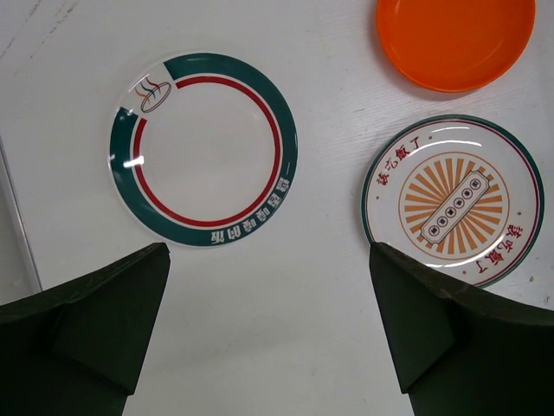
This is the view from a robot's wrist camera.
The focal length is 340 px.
How far does the ringed plate located at (203,150) lie from the point of view of this shot? Answer in inches. Leave out the unit. Answer: 14.2
Determine whether the orange plate located at (454,39) is located at a distance greater than 6 in from the camera. Answer: Yes
Quick one: depth of point (235,357)? Answer in inches. Leave out the unit. Answer: 14.8
How much distance separates the camera from the sunburst plate located at (452,202)? Answer in inches. Leave out the unit. Answer: 13.8
